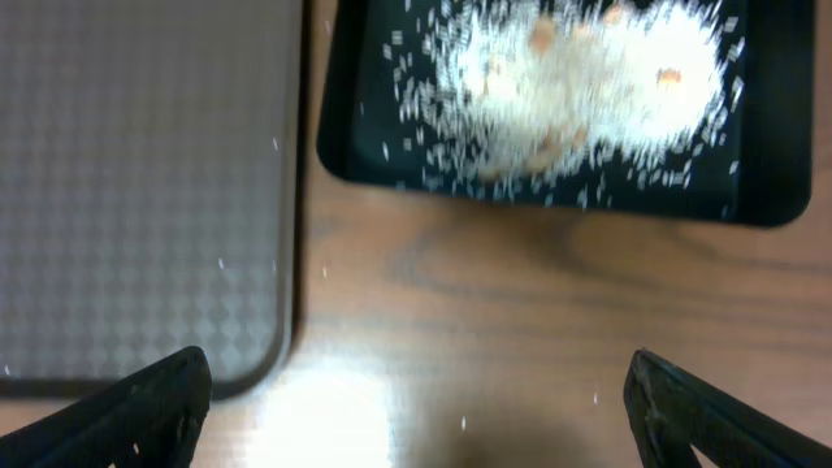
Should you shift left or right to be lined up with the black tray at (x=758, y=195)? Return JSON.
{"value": "right"}
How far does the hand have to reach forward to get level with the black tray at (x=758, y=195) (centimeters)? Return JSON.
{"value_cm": 17}
